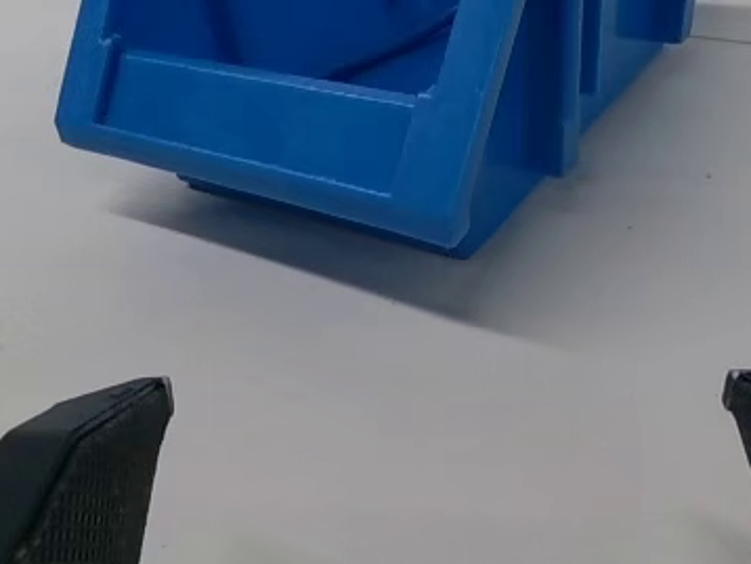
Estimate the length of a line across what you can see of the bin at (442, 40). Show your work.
Actual size ≈ 17.7 cm
Edges: (72, 40), (682, 40)
Size in the image = 682 − 72 = 610 px
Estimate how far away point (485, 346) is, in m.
0.18
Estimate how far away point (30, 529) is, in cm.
6.4
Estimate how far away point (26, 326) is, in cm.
20.6
